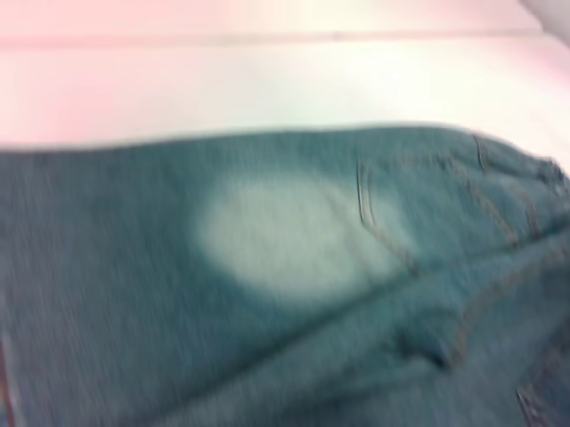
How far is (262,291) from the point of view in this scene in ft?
1.039

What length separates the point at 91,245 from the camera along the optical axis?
29.0 cm

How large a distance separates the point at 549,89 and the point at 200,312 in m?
0.593

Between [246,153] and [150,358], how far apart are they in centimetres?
17.0

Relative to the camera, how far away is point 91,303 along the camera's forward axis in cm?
27.0

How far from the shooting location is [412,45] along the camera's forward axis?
0.613 m

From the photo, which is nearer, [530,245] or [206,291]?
[206,291]

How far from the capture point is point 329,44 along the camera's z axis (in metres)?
0.538

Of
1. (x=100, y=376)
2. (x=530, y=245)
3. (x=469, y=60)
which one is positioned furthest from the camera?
(x=469, y=60)

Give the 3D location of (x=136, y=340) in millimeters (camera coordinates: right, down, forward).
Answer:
(-70, 61, 269)

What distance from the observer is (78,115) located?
1.143ft

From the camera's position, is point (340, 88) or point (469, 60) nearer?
point (340, 88)

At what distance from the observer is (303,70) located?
48.9 centimetres

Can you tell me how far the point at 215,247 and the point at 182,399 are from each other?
9.4 cm

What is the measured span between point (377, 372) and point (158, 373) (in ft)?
0.394

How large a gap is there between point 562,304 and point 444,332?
13.8 cm

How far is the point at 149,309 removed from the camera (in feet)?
0.921

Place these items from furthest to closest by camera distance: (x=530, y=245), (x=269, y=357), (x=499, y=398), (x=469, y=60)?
(x=469, y=60) > (x=530, y=245) > (x=499, y=398) > (x=269, y=357)

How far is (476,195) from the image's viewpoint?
451 mm

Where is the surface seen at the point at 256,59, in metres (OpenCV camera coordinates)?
(-0.020, -0.136, 0.470)

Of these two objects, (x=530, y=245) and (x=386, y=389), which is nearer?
(x=386, y=389)

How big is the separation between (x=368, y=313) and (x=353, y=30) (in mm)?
373

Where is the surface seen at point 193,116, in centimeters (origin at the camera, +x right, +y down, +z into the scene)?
(-6.1, -7.3, 39.2)
